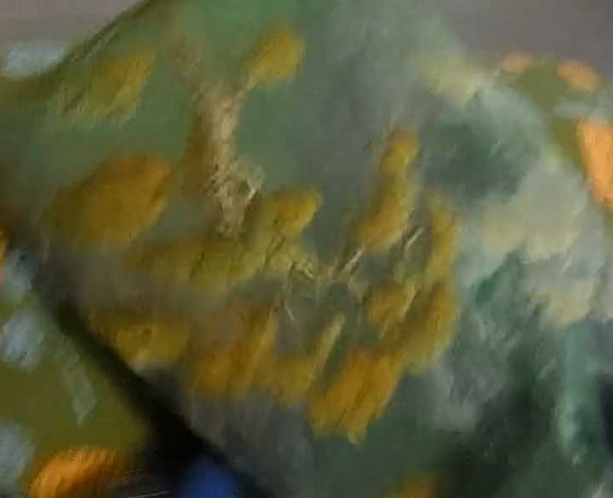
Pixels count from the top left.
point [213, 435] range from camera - 0.095m
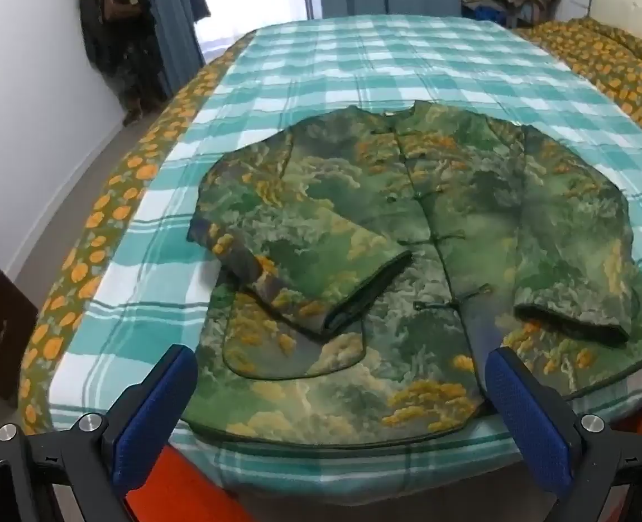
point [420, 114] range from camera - 0.615m
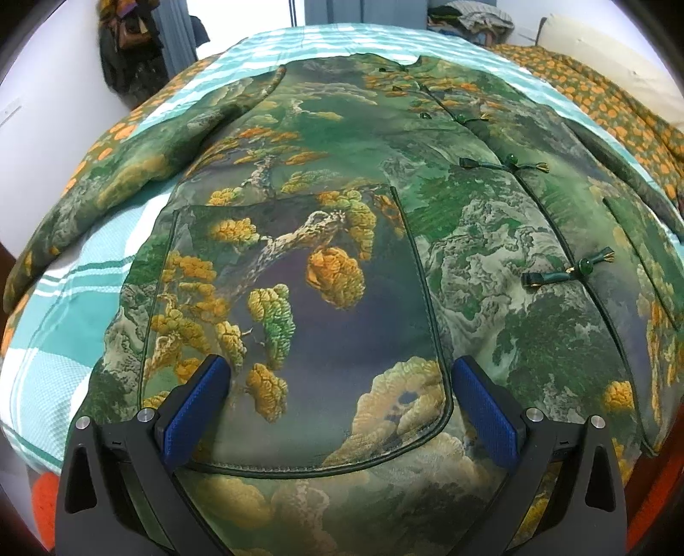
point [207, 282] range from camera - 0.123m
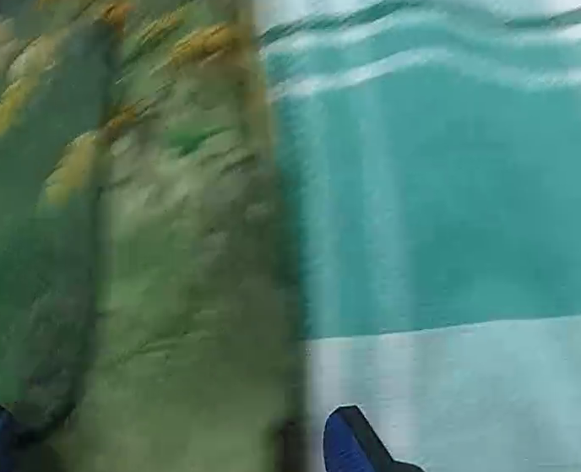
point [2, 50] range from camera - 0.157m
